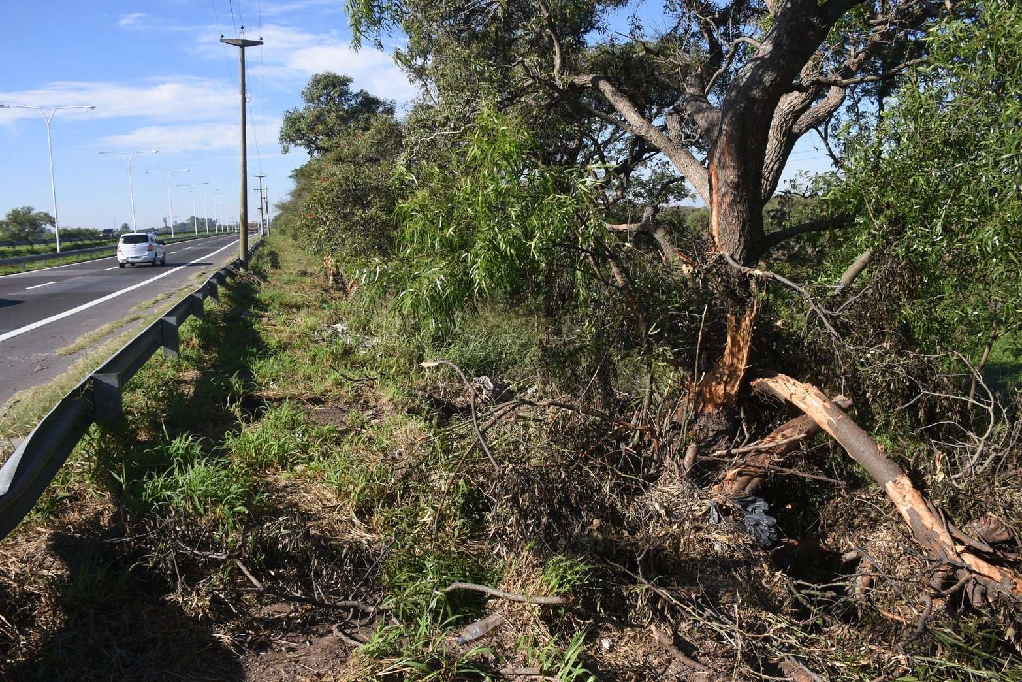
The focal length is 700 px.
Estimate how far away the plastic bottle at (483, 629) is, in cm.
376.0
